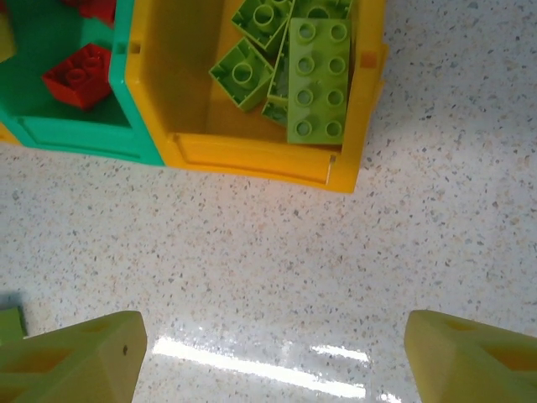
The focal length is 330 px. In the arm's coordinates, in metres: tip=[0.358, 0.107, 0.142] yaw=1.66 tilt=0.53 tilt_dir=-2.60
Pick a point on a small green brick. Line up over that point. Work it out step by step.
Small green brick: pixel (320, 42)
Going straight down, the gripper lands at: (322, 258)
Offset right in the image ≈ 0.006 m
Offset up in the image ≈ 0.119 m
Image right, in the arm's axes = (cos(yaw), sin(yaw)) = (cos(1.66), sin(1.66)) = (-0.089, 0.996)
Image up, in the arm's axes = (-sin(yaw), cos(yaw)) = (-0.996, -0.089)
Move = offset right × image right + offset up × image up = 0.006 × (-0.089, 0.996) + 0.119 × (-0.996, -0.089) = (-0.119, -0.005) m
Target = tip + move = (0.358, 0.107) + (-0.119, -0.005) = (0.239, 0.102) m
Distance to move = √((-0.119)² + (-0.005)²) = 0.119 m
Lined up to begin with (within 0.02 m)? 0.119 ≥ 0.02, so no
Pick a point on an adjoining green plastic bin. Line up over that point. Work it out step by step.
Adjoining green plastic bin: pixel (51, 29)
Going straight down, the gripper lands at: (322, 258)
Offset right in the image ≈ -0.191 m
Offset up in the image ≈ 0.166 m
Image right, in the arm's axes = (cos(yaw), sin(yaw)) = (cos(1.66), sin(1.66)) = (-0.089, 0.996)
Image up, in the arm's axes = (-sin(yaw), cos(yaw)) = (-0.996, -0.089)
Move = offset right × image right + offset up × image up = -0.191 × (-0.089, 0.996) + 0.166 × (-0.996, -0.089) = (-0.148, -0.205) m
Target = tip + move = (0.358, 0.107) + (-0.148, -0.205) = (0.210, -0.098) m
Distance to move = √((-0.148)² + (-0.205)²) = 0.253 m
Lined up to begin with (within 0.02 m)? 0.253 ≥ 0.02, so no
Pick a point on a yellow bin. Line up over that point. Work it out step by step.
Yellow bin: pixel (169, 91)
Going straight down, the gripper lands at: (322, 258)
Offset right in the image ≈ -0.078 m
Offset up in the image ≈ 0.100 m
Image right, in the arm's axes = (cos(yaw), sin(yaw)) = (cos(1.66), sin(1.66)) = (-0.089, 0.996)
Image up, in the arm's axes = (-sin(yaw), cos(yaw)) = (-0.996, -0.089)
Move = offset right × image right + offset up × image up = -0.078 × (-0.089, 0.996) + 0.100 × (-0.996, -0.089) = (-0.093, -0.087) m
Target = tip + move = (0.358, 0.107) + (-0.093, -0.087) = (0.265, 0.020) m
Distance to move = √((-0.093)² + (-0.087)²) = 0.127 m
Lined up to begin with (within 0.02 m)? 0.127 ≥ 0.02, so no
